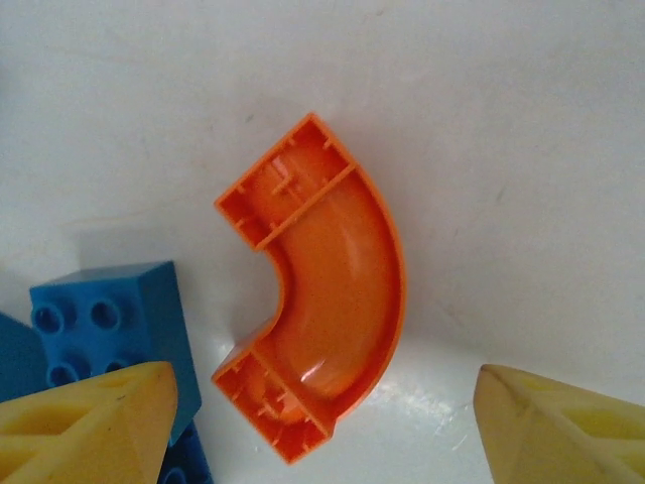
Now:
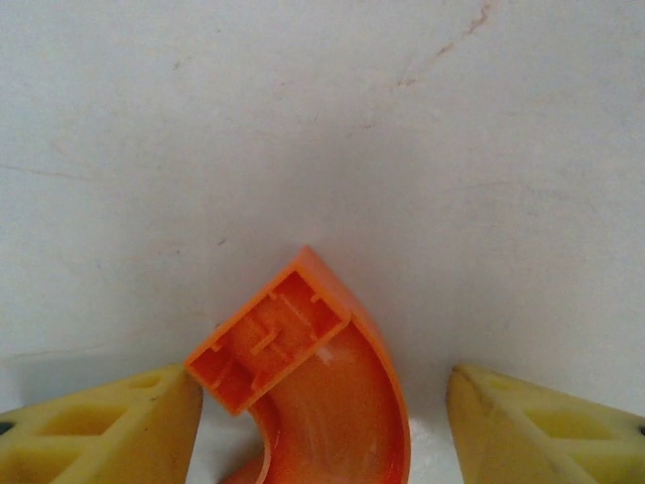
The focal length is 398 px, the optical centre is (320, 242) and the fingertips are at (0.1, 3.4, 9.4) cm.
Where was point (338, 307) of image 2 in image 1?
[346, 153]
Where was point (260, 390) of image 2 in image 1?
[277, 229]
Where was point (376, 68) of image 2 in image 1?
out of view
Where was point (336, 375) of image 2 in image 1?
[343, 227]
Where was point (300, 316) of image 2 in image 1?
[314, 164]
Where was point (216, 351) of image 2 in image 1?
[241, 193]
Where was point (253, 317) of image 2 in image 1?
[273, 165]
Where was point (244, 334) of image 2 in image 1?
[265, 180]
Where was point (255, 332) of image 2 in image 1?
[275, 178]
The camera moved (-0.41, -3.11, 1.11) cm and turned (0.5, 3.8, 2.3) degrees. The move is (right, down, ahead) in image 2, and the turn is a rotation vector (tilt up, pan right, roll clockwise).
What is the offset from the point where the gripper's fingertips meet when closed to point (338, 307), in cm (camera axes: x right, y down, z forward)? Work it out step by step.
In image 1: (346, 153)
Lens distortion: small
Corrected for the turn = (346, 153) rotated by (-0.5, -3.8, -2.3) degrees = (316, 156)
Parallax in y = 156 − 307 = -151 px
Pixels from centre = 156 − 242 = -86 px
Depth = (focal length × move down − pixels from centre × move ahead) ÷ parallax = (398 × (-3.11) − (-86) × 1.11) ÷ (-151) = (-1237.78 − (-95.46)) ÷ (-151) = -1142.32 ÷ (-151) = 7.6 cm
Right of the camera = (x − centre x) × depth ÷ focal length = (338 − 320) × 7.6 ÷ 398 = 0.3 cm
Down from the camera = (y − centre y) × depth ÷ focal length = (307 − 242) × 7.6 ÷ 398 = 1.2 cm
From the fingertips = (right, down, depth) − fingertips = (0.3, 1.2, 7.6) − (0.1, 3.4, 9.4) = (0.2, -2.2, -1.8) cm
Would closing now pinch that exact spot? no
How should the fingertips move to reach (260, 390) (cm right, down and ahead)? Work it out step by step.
In image 1: (277, 229)
Lens distortion: small
Corrected for the turn = (277, 229) rotated by (-0.5, -3.8, -2.3) degrees = (250, 235)
Parallax in y = 235 − 390 = -155 px
Pixels from centre = 235 − 242 = -7 px
Depth = (focal length × move down − pixels from centre × move ahead) ÷ parallax = (398 × (-3.11) − (-7) × 1.11) ÷ (-155) = (-1237.78 − (-7.77)) ÷ (-155) = -1230.01 ÷ (-155) = 7.9 cm
Right of the camera = (x − centre x) × depth ÷ focal length = (260 − 320) × 7.9 ÷ 398 = -1.2 cm
Down from the camera = (y − centre y) × depth ÷ focal length = (390 − 242) × 7.9 ÷ 398 = 2.9 cm
From the fingertips = (right, down, depth) − fingertips = (-1.2, 2.9, 7.9) − (0.1, 3.4, 9.4) = (-1.3, -0.5, -1.5) cm
Would closing now pinch that exact spot? yes
